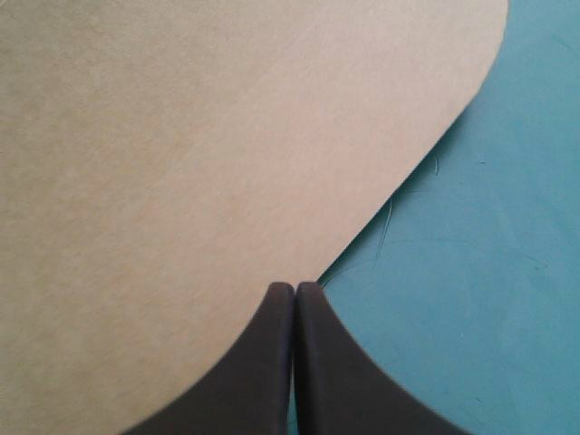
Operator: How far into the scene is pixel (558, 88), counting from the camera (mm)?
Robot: The depth is 271 mm.
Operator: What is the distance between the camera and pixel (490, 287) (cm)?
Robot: 22.4 cm, roughly.
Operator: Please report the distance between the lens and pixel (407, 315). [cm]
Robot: 22.0 cm or so.
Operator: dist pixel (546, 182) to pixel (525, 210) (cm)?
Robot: Estimated: 2.2 cm.
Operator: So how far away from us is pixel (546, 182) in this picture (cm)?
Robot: 24.7 cm.
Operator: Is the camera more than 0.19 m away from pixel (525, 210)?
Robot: yes
